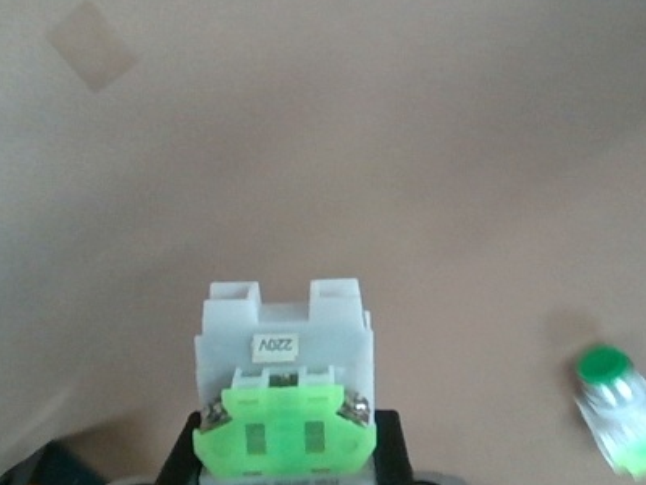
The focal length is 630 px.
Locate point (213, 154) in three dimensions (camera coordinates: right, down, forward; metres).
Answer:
(-0.046, -0.037, 0.262)

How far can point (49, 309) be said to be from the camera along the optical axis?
0.28 meters

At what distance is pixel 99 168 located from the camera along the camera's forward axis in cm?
26.1

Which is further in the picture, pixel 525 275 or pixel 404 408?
pixel 404 408

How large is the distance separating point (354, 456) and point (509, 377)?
216 mm

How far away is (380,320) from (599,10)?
167 millimetres

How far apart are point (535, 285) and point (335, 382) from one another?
200 mm

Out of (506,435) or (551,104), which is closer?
(551,104)

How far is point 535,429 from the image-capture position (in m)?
0.34

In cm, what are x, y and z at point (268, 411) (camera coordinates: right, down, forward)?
(-1.1, 3.3, 12.4)

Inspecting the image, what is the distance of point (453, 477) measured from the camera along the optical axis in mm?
341

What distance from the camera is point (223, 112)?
0.838 feet

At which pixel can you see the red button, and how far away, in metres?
(283, 421), 0.124 metres

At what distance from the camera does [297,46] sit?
247mm

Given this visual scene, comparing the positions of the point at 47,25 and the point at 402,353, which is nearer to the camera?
the point at 47,25

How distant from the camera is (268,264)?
285 millimetres

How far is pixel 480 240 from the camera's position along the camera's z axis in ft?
0.95

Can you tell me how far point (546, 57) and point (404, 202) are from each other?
0.09 m
